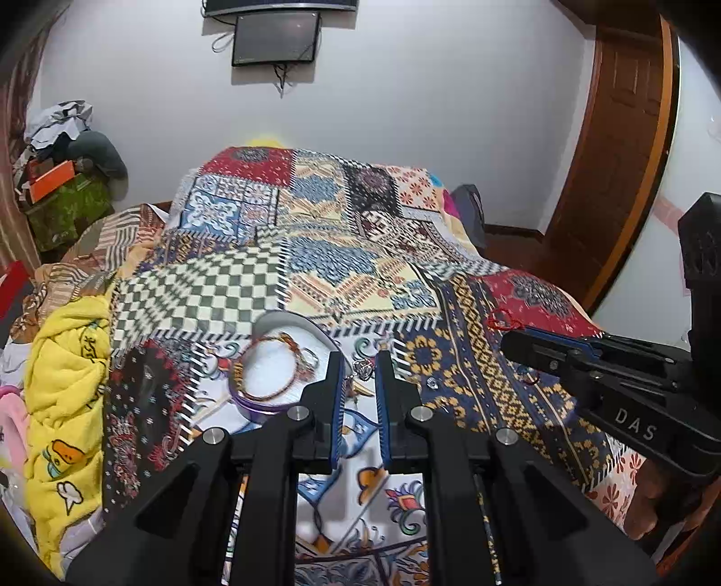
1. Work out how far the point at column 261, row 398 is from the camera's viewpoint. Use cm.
About 19.3 cm from the camera.
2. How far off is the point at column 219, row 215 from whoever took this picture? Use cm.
I'd say 51.4 cm.
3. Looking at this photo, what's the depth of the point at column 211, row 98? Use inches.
Roughly 38.9 in from the viewpoint.
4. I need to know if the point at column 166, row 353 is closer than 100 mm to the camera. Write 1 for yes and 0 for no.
0
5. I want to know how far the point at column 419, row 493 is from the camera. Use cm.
Close to 16.8 cm.
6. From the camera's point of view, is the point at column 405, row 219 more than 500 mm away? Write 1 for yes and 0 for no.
1
